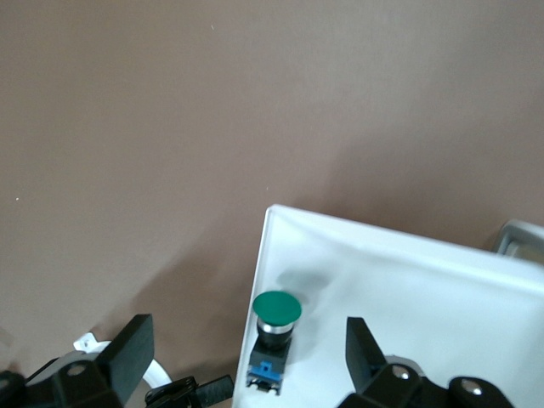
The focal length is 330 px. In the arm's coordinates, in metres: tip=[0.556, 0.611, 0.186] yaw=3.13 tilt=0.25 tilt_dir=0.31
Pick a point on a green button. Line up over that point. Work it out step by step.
Green button: pixel (278, 308)
Where the gripper would land: (291, 252)
Error right in the picture ≈ -0.009 m
Error up in the picture ≈ -0.041 m
Picture right, in the arm's axes = (cos(yaw), sin(yaw)) = (cos(3.13), sin(3.13)) = (-1.000, 0.012)
Picture up, in the arm's axes = (-sin(yaw), cos(yaw)) = (-0.012, -1.000)
Move = error right × picture right + error up × picture up = -0.009 × (-1.000, 0.012) + (-0.041) × (-0.012, -1.000) = (0.009, 0.041) m
New position = tip + move = (0.556, 0.611) + (0.009, 0.041) = (0.565, 0.652) m
Distance to move = √(0.009² + 0.041²) = 0.042 m
Lined up before moving (within 0.02 m)? 0.042 ≥ 0.02, so no
